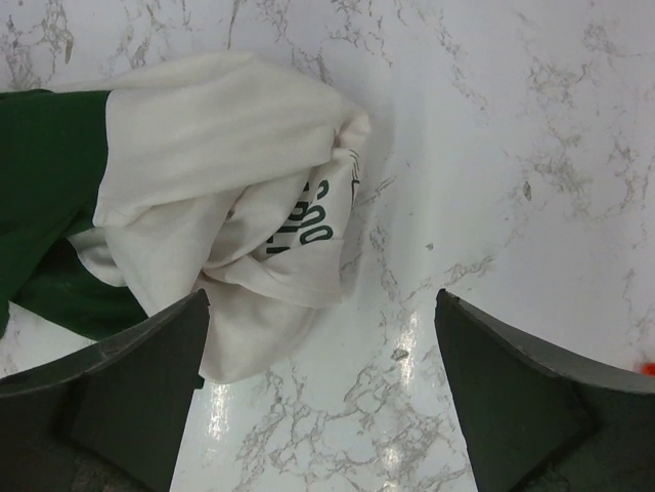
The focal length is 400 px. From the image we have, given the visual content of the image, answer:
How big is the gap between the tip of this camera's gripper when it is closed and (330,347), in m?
0.16

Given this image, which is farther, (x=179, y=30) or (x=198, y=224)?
(x=179, y=30)

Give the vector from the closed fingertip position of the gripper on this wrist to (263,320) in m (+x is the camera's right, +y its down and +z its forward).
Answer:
(-0.036, 0.024, 0.096)

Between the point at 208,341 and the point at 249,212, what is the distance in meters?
0.09

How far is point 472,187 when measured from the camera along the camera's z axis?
29.2 cm

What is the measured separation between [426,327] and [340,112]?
16.3cm

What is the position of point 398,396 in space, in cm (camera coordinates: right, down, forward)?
(5.3, 10.9, 29.1)

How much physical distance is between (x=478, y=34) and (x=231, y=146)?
0.20m

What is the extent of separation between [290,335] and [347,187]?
0.340 feet

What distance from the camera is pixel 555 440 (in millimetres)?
72

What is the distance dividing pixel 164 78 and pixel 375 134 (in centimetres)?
15.1

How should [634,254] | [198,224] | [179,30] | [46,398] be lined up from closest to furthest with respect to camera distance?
[46,398], [198,224], [634,254], [179,30]

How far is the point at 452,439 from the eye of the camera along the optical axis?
287 millimetres

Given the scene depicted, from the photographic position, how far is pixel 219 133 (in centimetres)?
24.6

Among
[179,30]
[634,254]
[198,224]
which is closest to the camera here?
[198,224]

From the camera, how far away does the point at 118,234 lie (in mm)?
252

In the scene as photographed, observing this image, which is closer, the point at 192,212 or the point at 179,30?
the point at 192,212

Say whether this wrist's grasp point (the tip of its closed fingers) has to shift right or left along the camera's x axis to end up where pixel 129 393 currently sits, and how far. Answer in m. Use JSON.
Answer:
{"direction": "left", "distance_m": 0.042}

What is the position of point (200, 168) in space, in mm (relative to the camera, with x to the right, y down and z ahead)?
(-76, -48, 243)

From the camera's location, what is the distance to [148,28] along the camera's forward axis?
1.052ft

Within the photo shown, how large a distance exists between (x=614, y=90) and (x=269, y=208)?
26.1 cm

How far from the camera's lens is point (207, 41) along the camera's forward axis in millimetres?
316

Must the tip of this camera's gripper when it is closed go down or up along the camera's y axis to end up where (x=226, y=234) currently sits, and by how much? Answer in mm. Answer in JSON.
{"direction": "up", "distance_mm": 29}

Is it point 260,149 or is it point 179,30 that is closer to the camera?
point 260,149

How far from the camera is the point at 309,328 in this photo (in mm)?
299

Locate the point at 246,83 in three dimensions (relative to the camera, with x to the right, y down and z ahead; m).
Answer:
(-0.049, -0.100, 0.244)

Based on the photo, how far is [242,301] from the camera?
0.816 ft
